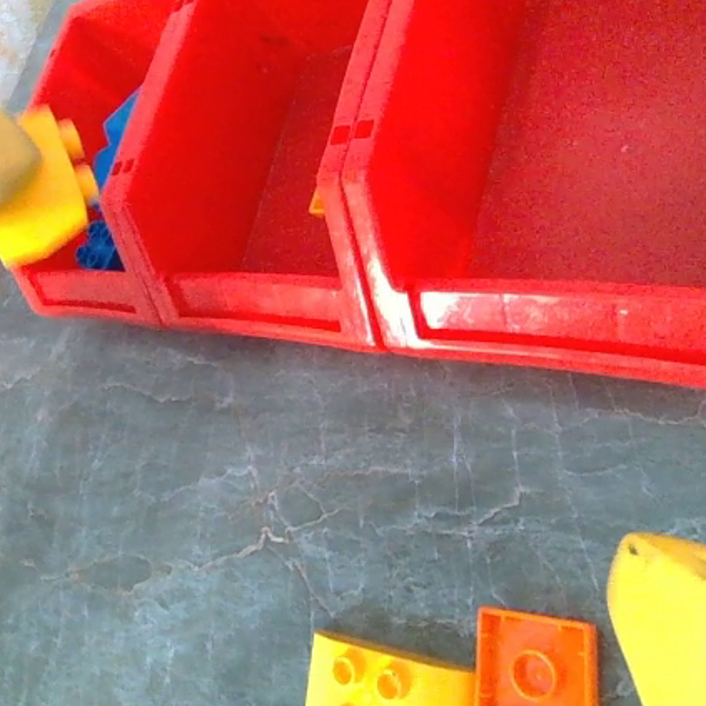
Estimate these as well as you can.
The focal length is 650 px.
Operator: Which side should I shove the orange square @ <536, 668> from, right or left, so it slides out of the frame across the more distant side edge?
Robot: right
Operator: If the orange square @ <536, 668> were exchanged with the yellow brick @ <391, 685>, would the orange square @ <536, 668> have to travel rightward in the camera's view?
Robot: no
